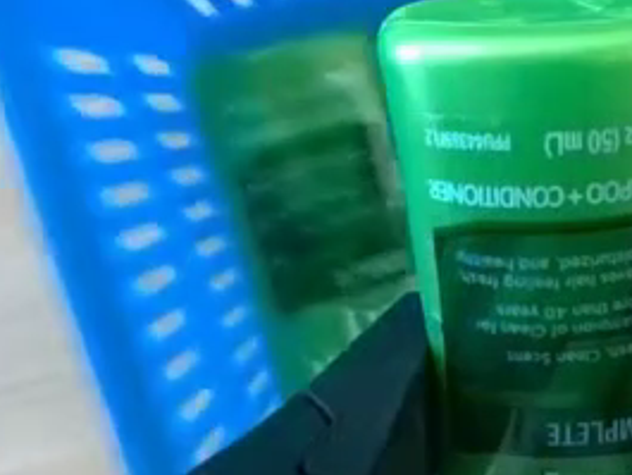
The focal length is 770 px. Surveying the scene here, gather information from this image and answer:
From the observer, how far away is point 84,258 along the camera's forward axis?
0.13 meters

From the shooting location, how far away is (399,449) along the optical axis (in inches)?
2.81

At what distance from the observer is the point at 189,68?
16.7 centimetres

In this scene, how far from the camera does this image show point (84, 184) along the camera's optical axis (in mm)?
135

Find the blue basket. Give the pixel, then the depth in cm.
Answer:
[129, 118], 15.1 cm

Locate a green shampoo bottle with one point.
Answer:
(564,237)

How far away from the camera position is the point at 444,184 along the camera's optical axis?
75 mm

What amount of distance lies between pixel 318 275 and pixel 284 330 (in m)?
0.01

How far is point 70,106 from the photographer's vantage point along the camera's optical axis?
0.447 feet

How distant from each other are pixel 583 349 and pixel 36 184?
0.09m

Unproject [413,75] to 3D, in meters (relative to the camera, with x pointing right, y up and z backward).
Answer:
(0.009, 0.015, -0.072)

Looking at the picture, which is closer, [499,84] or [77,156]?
[499,84]

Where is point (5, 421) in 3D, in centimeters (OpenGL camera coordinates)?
(-7.3, -4.4, -20.8)

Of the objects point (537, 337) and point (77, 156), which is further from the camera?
point (77, 156)

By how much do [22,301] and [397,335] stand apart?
13.9 cm

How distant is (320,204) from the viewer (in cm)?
16.1

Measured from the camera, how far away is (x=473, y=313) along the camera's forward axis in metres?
0.08
